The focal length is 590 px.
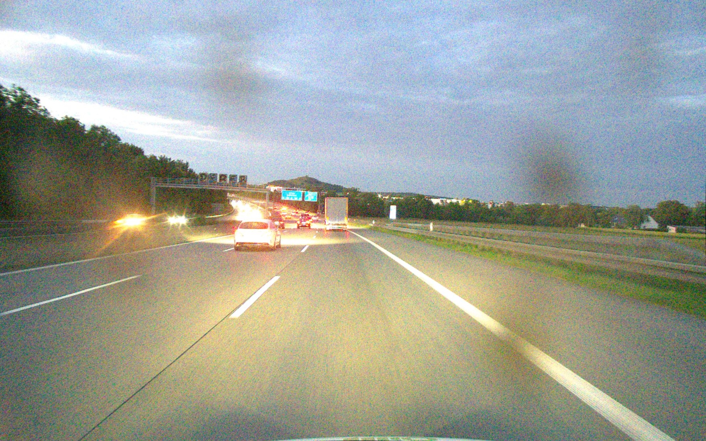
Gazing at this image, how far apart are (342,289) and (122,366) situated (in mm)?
7188

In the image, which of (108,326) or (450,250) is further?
(450,250)

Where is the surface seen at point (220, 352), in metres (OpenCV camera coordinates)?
(-1.57, 1.46, 6.69)

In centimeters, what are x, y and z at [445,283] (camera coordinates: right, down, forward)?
(204, 151, 1402)

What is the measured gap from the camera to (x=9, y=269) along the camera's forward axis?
16.6 m

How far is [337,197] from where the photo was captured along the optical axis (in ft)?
222

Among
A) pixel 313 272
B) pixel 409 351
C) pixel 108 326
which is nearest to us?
pixel 409 351

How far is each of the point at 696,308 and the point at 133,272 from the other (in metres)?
13.5

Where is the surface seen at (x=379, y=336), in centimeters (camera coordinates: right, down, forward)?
(27, 151, 786)

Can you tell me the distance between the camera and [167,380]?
5543 mm

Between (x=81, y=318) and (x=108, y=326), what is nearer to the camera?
(x=108, y=326)

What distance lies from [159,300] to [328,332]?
13.9 feet

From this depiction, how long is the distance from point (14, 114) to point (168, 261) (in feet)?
215

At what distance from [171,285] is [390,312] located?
18.7ft

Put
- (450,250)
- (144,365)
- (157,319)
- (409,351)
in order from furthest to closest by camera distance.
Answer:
1. (450,250)
2. (157,319)
3. (409,351)
4. (144,365)

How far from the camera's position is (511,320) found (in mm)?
9064

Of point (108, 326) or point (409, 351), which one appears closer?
point (409, 351)

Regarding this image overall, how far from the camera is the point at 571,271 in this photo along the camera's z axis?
1605 cm

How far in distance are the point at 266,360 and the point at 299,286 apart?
681 cm

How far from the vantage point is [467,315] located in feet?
31.0

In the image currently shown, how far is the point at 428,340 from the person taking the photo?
24.7 ft

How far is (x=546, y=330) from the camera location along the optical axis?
831cm

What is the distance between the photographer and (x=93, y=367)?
5966 millimetres
